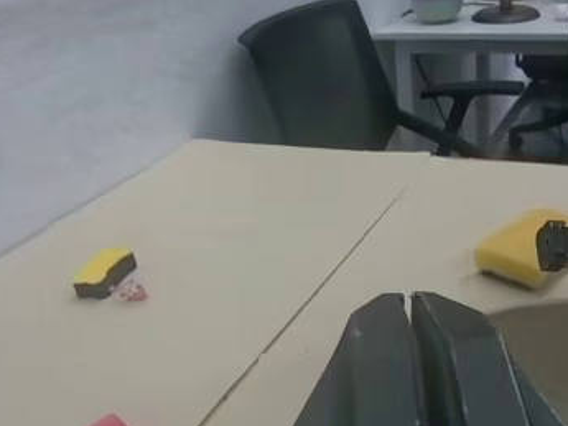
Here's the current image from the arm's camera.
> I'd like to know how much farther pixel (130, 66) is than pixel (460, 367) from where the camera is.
78.8 cm
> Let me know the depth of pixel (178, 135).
93.1 cm
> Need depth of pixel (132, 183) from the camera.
85.1 cm
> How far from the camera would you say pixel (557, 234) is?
17.0 cm
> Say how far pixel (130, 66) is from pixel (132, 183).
14.5 cm
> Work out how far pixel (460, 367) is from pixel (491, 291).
43.9 cm
